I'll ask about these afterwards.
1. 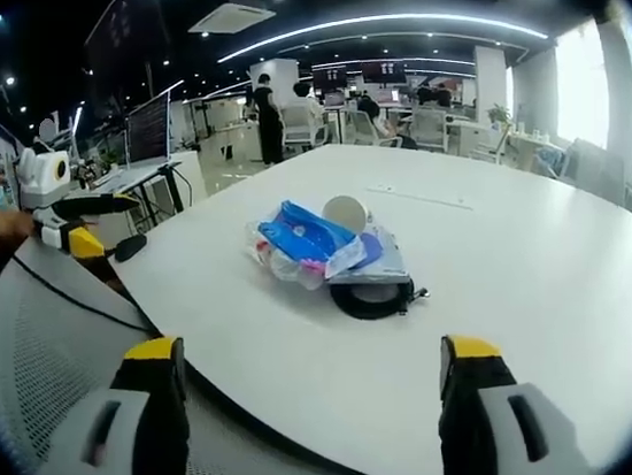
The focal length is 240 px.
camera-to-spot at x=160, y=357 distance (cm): 8
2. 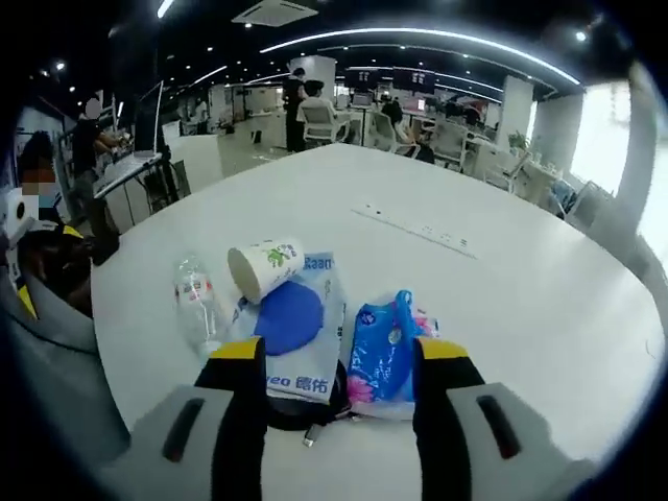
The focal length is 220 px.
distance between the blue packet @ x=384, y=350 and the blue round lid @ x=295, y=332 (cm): 9
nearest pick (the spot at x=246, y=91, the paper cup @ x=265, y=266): paper cup @ x=265, y=266
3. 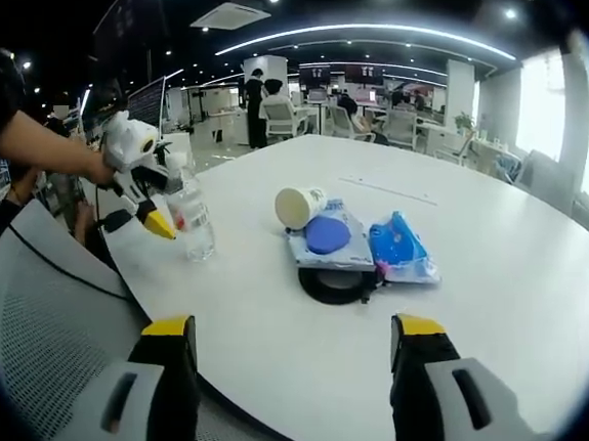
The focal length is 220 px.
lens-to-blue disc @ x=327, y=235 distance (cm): 34
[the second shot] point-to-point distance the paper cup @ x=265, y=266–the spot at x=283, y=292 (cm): 5
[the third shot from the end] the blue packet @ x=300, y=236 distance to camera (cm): 33
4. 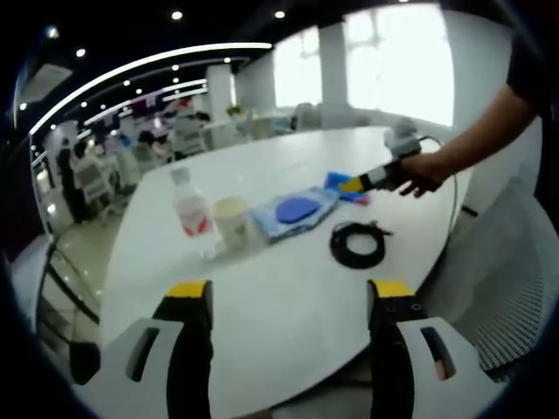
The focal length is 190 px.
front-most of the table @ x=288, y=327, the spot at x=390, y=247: table @ x=288, y=327
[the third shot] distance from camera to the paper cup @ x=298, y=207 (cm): 35
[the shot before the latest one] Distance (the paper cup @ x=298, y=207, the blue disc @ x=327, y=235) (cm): 7
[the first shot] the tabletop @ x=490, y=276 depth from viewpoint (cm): 31
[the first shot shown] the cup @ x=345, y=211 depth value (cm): 37
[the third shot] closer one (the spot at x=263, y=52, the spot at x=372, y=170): spot at x=372, y=170
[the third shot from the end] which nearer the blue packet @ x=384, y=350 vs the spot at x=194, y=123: blue packet @ x=384, y=350
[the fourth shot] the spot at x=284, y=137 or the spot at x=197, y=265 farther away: spot at x=284, y=137
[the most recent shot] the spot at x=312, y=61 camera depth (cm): 291
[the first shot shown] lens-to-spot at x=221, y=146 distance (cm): 497
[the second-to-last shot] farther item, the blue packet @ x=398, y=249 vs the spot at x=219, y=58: spot at x=219, y=58
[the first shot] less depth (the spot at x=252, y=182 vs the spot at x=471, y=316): spot at x=471, y=316
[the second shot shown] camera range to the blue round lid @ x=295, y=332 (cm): 22
